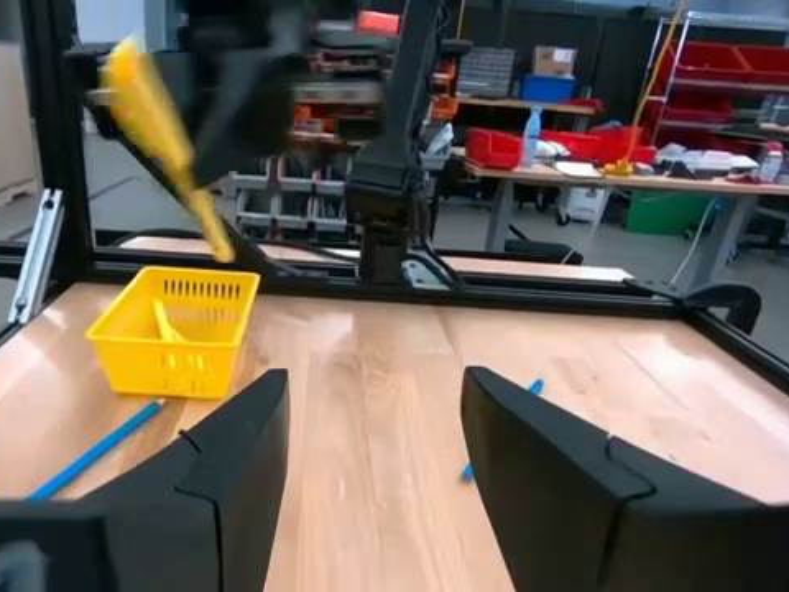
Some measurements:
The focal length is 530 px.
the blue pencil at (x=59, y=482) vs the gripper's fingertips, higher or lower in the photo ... lower
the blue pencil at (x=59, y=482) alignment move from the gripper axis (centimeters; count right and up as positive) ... (-17, -16)
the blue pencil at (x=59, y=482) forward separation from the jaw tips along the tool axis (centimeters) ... 17
